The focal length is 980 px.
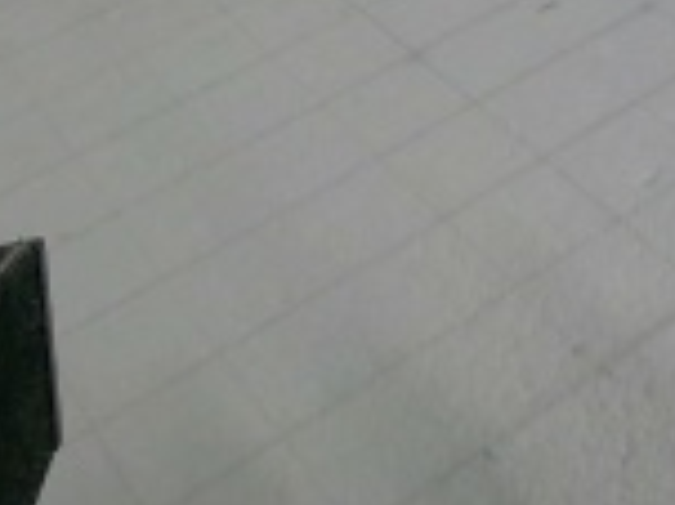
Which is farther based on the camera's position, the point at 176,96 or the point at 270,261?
the point at 176,96

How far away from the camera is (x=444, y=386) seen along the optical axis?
15.5cm

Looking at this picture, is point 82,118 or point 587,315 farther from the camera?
point 82,118

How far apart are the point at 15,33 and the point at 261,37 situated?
0.058 m

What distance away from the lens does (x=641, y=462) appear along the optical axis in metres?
0.144

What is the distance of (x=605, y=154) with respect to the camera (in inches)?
7.22

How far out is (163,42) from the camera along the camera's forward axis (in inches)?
8.43

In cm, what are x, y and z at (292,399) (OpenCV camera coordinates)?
(-0.7, 2.4, 15.5)

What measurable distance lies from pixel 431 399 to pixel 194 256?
5.1 cm

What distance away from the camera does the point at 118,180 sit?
0.188 metres

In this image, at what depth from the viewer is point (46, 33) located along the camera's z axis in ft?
0.720

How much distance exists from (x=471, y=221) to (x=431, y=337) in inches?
1.03

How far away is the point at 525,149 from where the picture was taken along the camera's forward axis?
186 mm

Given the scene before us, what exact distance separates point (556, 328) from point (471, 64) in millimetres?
67

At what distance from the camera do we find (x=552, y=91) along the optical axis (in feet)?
0.641

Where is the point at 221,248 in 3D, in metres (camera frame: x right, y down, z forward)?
(-0.021, -0.001, 0.176)

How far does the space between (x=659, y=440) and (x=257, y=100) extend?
10.2cm

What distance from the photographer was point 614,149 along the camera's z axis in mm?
184

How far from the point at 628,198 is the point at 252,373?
0.242 ft

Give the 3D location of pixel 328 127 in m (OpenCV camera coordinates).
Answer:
(-0.002, -0.025, 0.193)

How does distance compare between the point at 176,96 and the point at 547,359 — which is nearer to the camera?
the point at 547,359
